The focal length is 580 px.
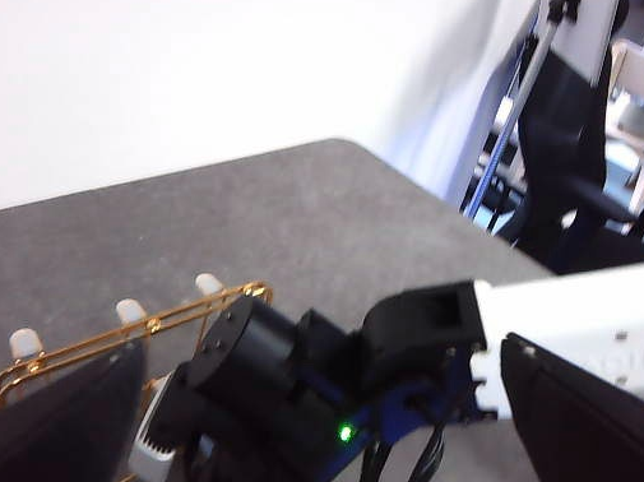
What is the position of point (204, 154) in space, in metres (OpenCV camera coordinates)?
(-0.202, -0.148, 0.996)

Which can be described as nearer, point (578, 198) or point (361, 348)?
point (361, 348)

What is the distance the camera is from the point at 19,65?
2.318 ft

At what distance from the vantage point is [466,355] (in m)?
0.281

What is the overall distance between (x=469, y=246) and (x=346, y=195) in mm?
233

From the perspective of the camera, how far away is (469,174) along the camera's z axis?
5.779 feet

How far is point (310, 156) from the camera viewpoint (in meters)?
1.125

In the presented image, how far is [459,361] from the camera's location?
0.931 feet

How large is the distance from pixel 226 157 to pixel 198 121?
0.348ft

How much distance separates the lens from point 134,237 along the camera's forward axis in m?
0.818

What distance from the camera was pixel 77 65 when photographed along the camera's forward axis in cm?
75.5

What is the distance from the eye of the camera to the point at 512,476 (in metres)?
0.636

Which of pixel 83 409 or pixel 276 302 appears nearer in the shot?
pixel 83 409

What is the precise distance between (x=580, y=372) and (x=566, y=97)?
5.156 feet

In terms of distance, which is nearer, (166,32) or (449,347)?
(449,347)

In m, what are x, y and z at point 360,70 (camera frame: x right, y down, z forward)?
(0.075, -0.333, 1.129)

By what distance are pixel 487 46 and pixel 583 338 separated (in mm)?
1239
